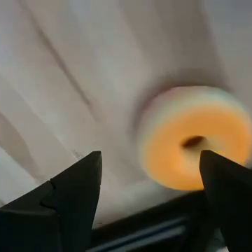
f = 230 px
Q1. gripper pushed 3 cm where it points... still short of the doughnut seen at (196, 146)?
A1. yep

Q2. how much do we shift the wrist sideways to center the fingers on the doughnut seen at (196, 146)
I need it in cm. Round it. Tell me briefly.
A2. 3 cm right, approximately.

